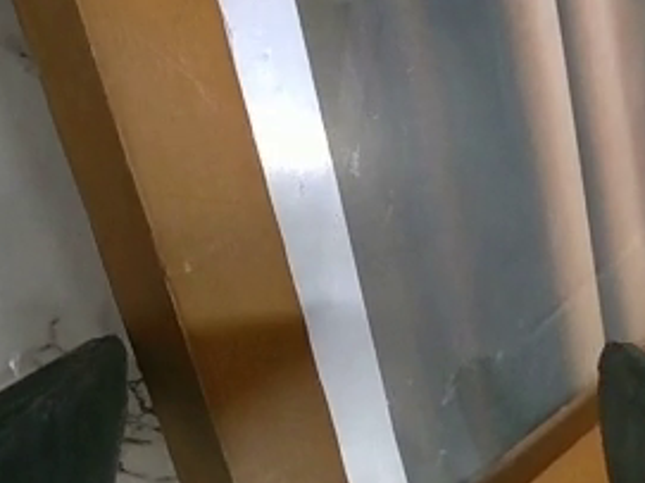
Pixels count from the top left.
As seen in the photo, which lies farther from the camera: pixel (536, 293) or pixel (120, 270)?
=> pixel (536, 293)
Report the point-to-point distance between pixel (360, 422) and pixel (289, 467). (Unit: cm)
=> approximately 1.9 centimetres
Is pixel (512, 320) or is pixel (289, 467) the farther one from the camera?
=> pixel (512, 320)
Estimate how far pixel (120, 270) lies from pixel (536, 293) in the physical scene. (Unit: cm)
=> approximately 9.0 centimetres
what is distance of pixel (332, 427) to the camera
(Unit: cm)
=> approximately 15.4 centimetres
What is the depth value of pixel (403, 60), in cm?
=> approximately 16.0 centimetres
From pixel (512, 320), how far is pixel (332, 427), in cm?
=> approximately 5.1 centimetres
Depth estimate for pixel (360, 422), please. (Unit: cm)
=> approximately 16.2 centimetres
